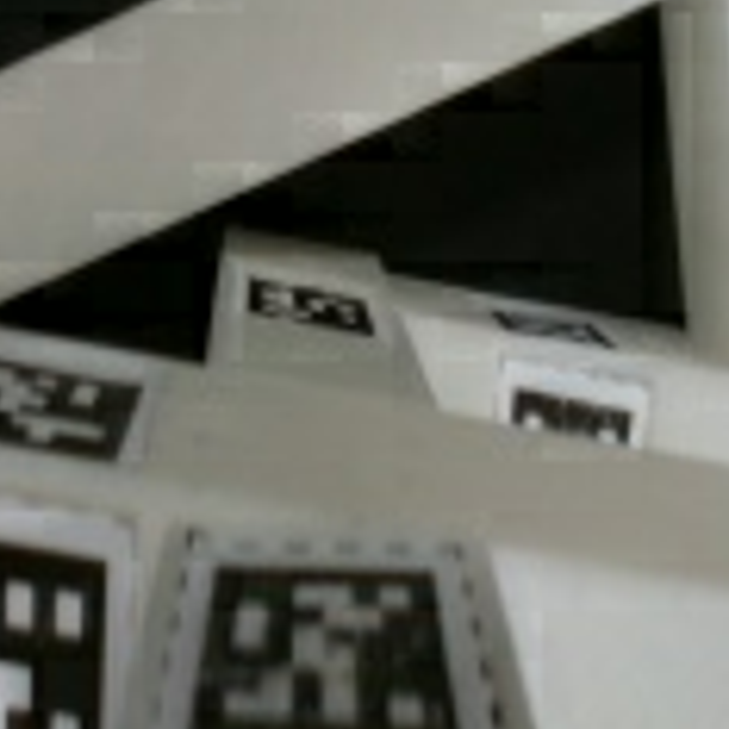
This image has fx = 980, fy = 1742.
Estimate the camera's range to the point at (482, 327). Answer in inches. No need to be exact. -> Around 7 inches
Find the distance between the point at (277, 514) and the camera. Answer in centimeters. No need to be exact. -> Around 9 centimeters
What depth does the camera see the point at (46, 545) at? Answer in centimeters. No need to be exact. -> Around 9 centimeters
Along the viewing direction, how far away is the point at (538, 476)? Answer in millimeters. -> Around 104 millimeters
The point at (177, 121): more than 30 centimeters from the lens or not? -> No
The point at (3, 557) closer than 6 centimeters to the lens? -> No
